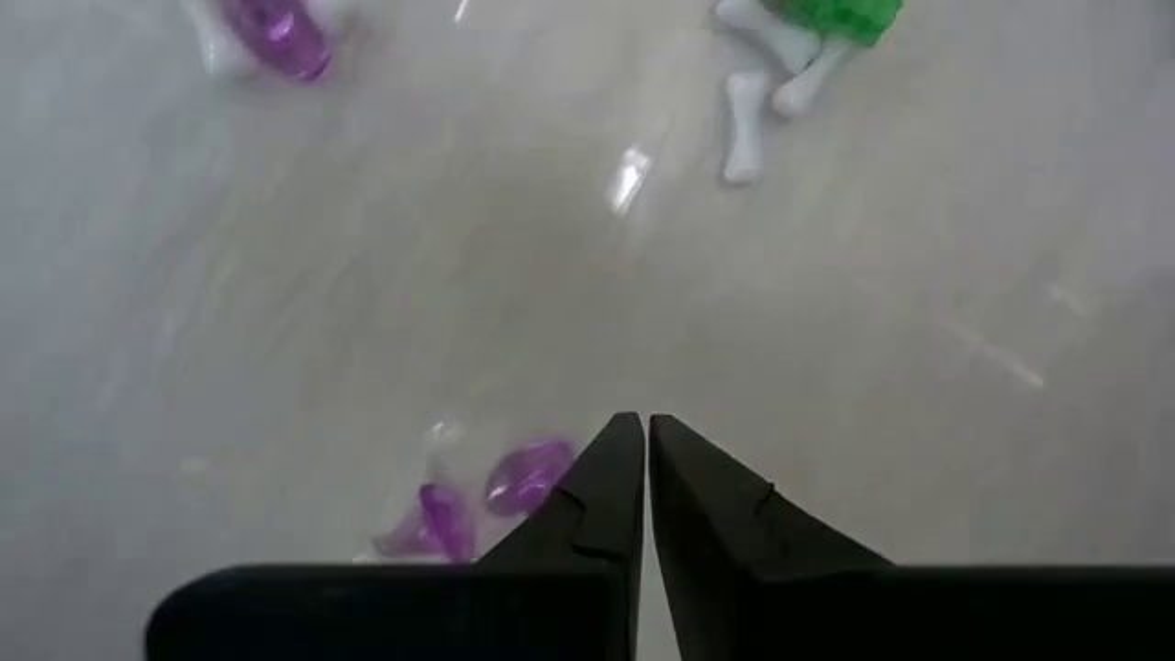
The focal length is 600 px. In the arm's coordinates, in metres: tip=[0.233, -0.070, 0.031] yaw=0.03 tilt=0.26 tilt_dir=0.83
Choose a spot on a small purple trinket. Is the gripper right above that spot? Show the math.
Small purple trinket: at (527, 474)
Spot straight below the gripper: (607, 389)
Error right in the picture: about -0.020 m
Error up in the picture: about -0.020 m
Picture right, in the arm's axes = (cos(yaw), sin(yaw)) = (cos(0.03), sin(0.03)) = (1.000, 0.030)
Picture up, in the arm's axes = (-sin(yaw), cos(yaw)) = (-0.030, 1.000)
Move = error right * picture right + error up * picture up = -0.020 * (1.000, 0.030) + (-0.020) * (-0.030, 1.000) = (-0.019, -0.021) m
Target = tip + move = (0.233, -0.070) + (-0.019, -0.021) = (0.214, -0.091) m
Length of the move = sqrt((-0.019)^2 + (-0.021)^2) = 0.028 m
Lined up (within 0.02 m)? 0.028 >= 0.02, so no
